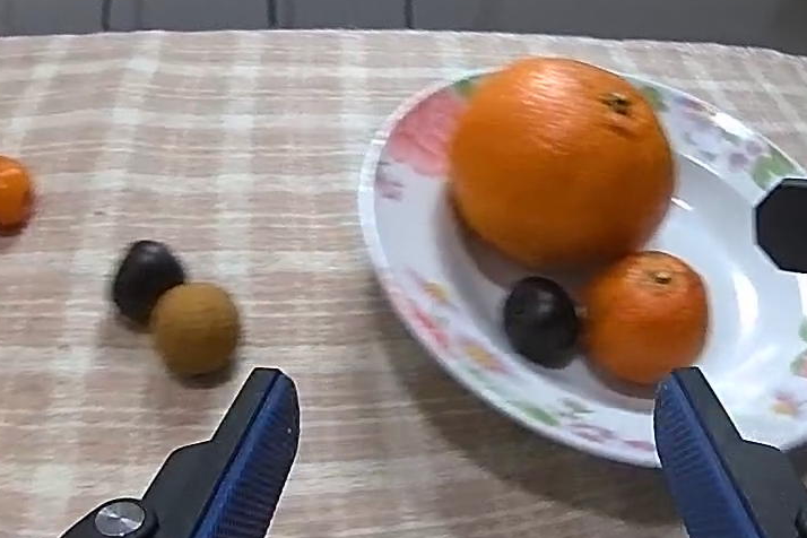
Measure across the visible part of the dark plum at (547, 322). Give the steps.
Physical span ≈ 2.3 cm
Edge pixels: (501, 322), (580, 322)
Apparent span = 580 − 501 = 79 px
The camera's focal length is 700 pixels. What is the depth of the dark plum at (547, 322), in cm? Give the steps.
Depth = focal length × physical span ÷ apparent span = 700 × 2.3 ÷ 79 = 20.4 cm
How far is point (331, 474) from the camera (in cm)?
16.9
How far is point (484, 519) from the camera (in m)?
0.17
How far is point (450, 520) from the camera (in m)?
0.16
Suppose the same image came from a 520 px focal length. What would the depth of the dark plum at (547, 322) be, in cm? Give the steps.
Depth = focal length × physical span ÷ apparent span = 520 × 2.3 ÷ 79 = 15.1 cm
